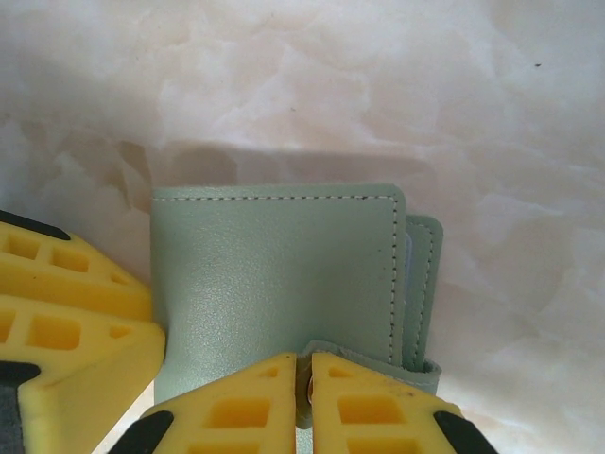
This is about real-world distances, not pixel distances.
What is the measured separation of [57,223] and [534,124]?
5.89 inches

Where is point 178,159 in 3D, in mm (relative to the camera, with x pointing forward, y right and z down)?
(115, -39, -22)

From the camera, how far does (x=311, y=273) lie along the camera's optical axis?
9.7 centimetres

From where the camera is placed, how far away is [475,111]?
9.9 centimetres

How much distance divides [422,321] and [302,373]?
3.8cm

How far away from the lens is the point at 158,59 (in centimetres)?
11.1

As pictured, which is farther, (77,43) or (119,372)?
(77,43)

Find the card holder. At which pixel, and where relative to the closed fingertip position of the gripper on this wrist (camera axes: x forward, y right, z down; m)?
[275,274], offset (0.004, -0.008, -0.024)

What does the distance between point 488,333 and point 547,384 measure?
23mm

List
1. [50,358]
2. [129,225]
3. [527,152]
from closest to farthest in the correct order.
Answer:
[50,358] → [527,152] → [129,225]

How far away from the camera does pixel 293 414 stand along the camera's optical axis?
0.063 metres

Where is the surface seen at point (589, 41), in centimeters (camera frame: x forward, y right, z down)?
(9.3, 7.2, -4.8)

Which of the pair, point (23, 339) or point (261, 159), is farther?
point (261, 159)

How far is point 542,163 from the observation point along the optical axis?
99 millimetres

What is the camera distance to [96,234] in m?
0.123

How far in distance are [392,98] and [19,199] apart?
12.7 cm

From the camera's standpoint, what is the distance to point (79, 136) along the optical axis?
11.9 centimetres

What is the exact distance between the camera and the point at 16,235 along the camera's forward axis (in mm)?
101
